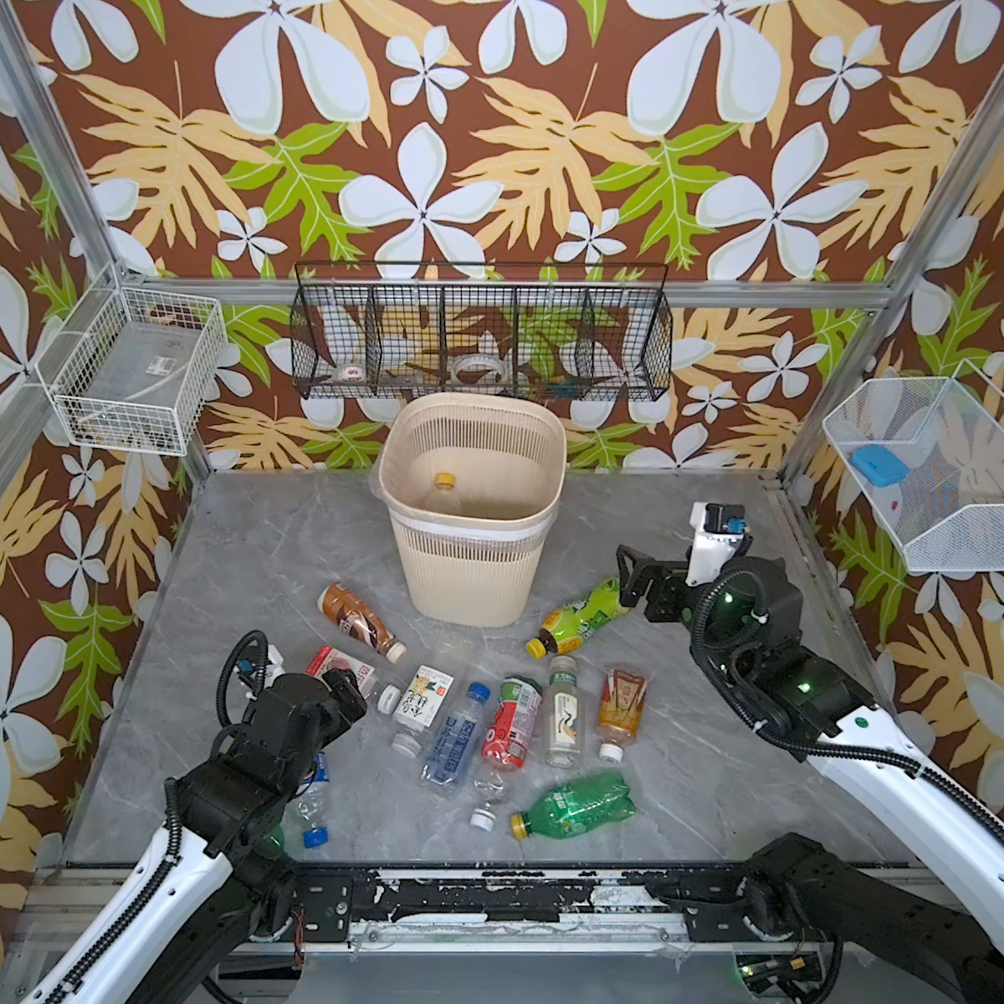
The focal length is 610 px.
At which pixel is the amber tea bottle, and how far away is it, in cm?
(622, 694), 87.6 cm
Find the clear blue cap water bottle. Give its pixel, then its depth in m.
(448, 757), 0.821 m
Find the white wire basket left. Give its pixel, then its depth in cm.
(133, 370), 86.3 cm
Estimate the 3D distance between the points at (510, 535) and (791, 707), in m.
0.380
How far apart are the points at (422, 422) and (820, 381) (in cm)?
72.3
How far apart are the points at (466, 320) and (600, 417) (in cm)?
34.3
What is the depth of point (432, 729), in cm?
85.9
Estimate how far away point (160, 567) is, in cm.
109.8
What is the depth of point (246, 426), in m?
1.171
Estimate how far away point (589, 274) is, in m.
0.940
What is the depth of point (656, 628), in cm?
100.8
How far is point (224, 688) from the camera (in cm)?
65.1
